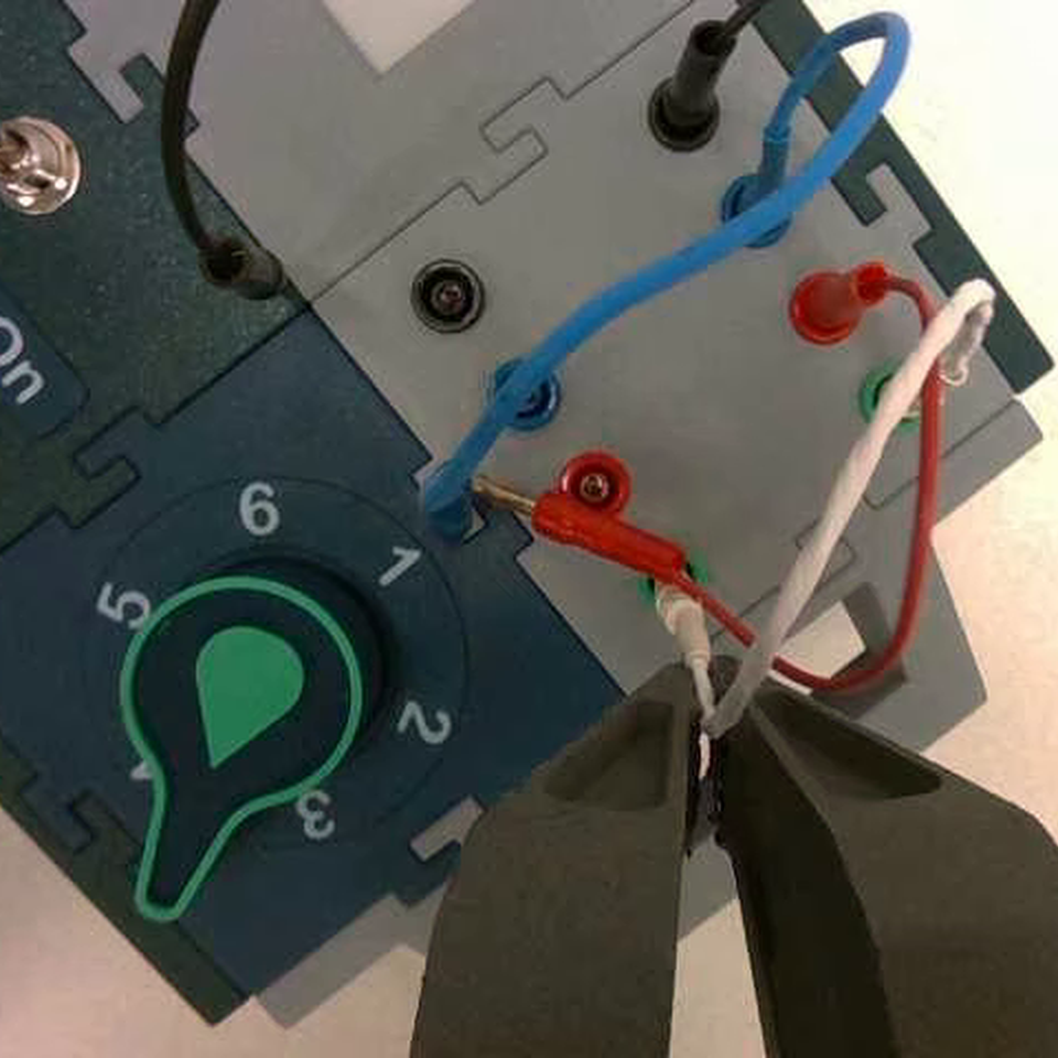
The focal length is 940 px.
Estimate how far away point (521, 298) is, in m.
0.181
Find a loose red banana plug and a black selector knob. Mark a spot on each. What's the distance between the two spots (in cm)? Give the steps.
Loose red banana plug: pixel (609, 536), depth: about 17.7 cm
Black selector knob: pixel (250, 679), depth: about 16.4 cm
Offset in the image plane: about 6.7 cm
Depth offset = 17.7 - 16.4 = 1.3 cm
Total distance = sqrt(offset in the image plane^2 + depth offset^2) = sqrt(6.7^2 + 1.3^2) = 6.8 cm
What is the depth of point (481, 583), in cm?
18.6
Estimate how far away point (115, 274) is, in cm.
17.6
